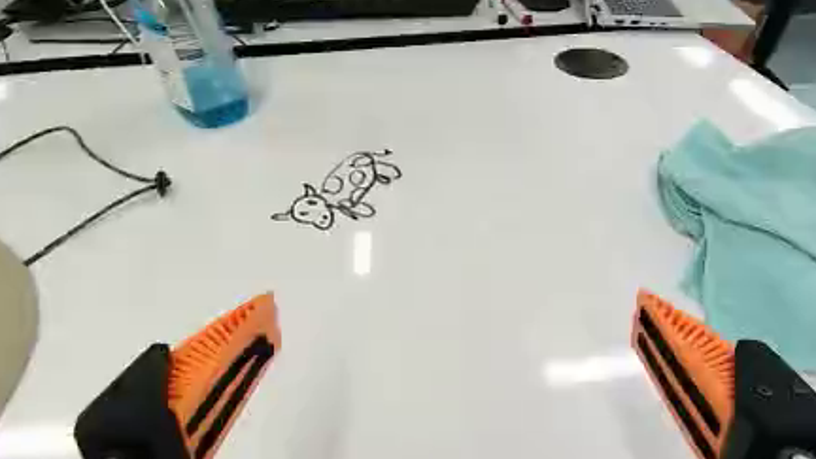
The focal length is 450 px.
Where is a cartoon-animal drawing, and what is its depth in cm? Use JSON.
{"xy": [342, 193], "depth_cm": 38.0}
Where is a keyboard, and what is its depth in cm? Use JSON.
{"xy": [278, 0], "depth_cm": 64.7}
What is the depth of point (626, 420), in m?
0.236
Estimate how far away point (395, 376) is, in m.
0.252
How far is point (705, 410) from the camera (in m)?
0.129
